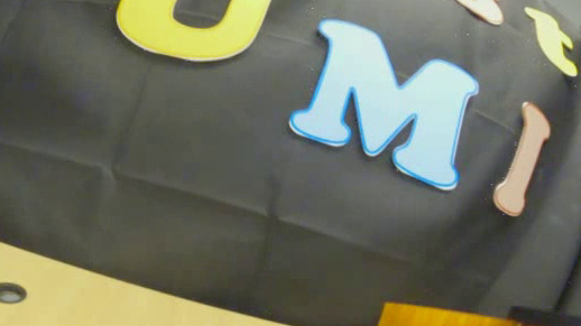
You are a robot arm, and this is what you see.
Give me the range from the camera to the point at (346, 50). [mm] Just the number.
747
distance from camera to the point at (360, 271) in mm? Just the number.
760
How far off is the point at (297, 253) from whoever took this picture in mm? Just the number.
722
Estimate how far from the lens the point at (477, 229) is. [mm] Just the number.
812
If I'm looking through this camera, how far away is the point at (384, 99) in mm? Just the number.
765
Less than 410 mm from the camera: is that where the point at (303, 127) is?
No
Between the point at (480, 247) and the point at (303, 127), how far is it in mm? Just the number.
546
